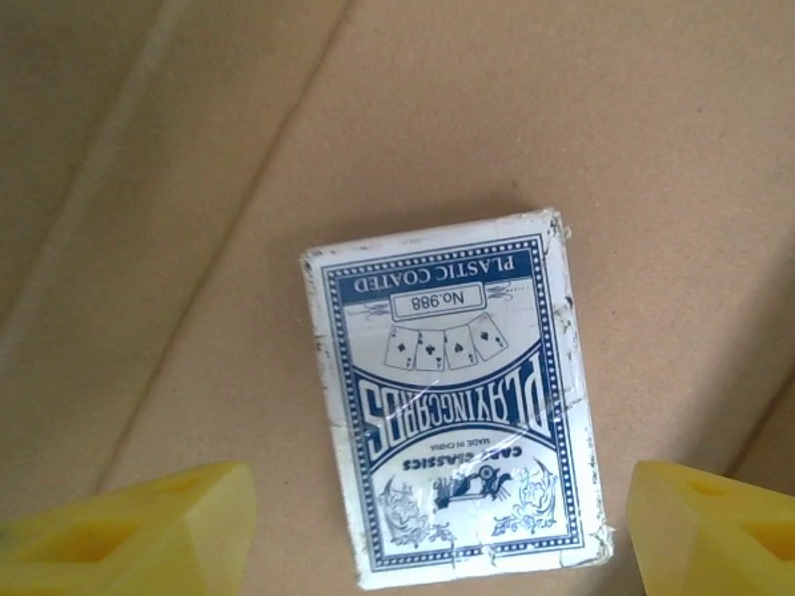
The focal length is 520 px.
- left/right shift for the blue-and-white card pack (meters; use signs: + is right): 0.003
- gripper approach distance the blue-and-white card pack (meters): 0.036
